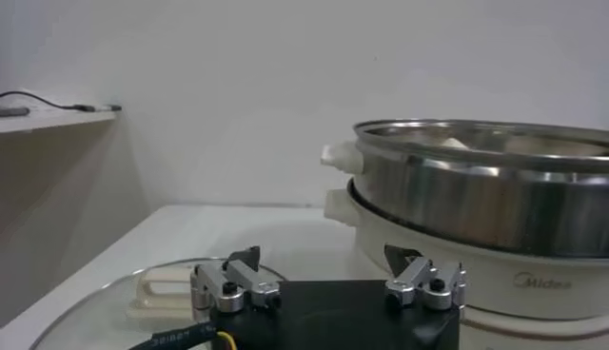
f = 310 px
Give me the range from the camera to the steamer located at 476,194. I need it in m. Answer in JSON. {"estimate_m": 0.233}
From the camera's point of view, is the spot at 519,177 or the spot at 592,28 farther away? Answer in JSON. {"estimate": "spot at 592,28"}
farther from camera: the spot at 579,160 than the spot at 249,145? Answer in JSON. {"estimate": false}
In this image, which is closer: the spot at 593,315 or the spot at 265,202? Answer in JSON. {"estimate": "spot at 593,315"}
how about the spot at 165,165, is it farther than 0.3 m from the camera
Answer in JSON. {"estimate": true}
